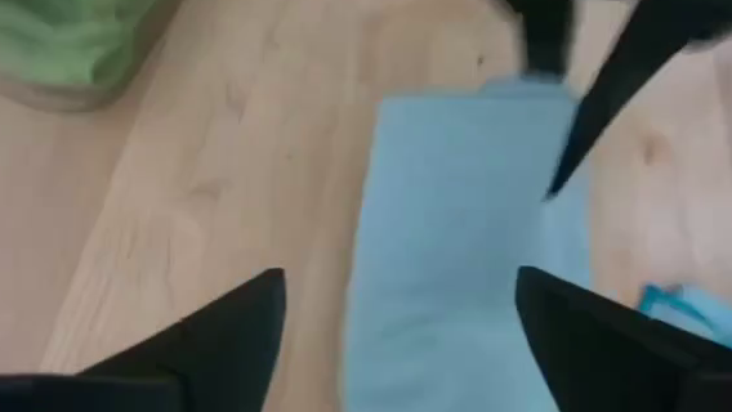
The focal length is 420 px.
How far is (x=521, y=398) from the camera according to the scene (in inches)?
7.42

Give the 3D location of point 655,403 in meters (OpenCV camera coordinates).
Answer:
(0.044, 0.030, 0.062)

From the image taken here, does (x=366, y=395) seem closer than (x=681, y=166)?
Yes

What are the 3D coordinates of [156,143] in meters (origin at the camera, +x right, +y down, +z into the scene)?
(-0.100, -0.030, 0.199)

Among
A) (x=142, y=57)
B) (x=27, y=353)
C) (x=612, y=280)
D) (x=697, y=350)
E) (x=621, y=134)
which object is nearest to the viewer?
(x=697, y=350)

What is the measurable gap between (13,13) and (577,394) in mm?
237

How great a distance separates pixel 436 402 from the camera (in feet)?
0.594

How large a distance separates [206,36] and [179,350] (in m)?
0.204

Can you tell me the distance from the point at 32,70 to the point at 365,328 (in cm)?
19.0

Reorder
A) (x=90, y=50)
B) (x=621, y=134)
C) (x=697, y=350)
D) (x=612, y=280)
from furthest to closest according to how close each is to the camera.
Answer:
(x=621, y=134) > (x=612, y=280) > (x=90, y=50) > (x=697, y=350)

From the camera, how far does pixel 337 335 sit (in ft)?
0.630

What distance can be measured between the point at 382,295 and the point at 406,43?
0.156m

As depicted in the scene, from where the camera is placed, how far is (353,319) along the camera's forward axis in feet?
0.624

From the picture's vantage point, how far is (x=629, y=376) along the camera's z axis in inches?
2.63

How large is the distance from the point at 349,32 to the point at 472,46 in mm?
80

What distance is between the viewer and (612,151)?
0.272 meters

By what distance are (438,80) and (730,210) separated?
0.729 feet

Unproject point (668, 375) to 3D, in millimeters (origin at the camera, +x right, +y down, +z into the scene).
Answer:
(44, 25, 59)

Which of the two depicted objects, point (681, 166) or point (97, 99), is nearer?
point (97, 99)

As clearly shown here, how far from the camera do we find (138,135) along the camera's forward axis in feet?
0.649

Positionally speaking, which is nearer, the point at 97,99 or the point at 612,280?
the point at 97,99

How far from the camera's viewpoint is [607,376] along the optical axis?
72 millimetres

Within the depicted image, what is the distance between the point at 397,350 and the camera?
0.185m
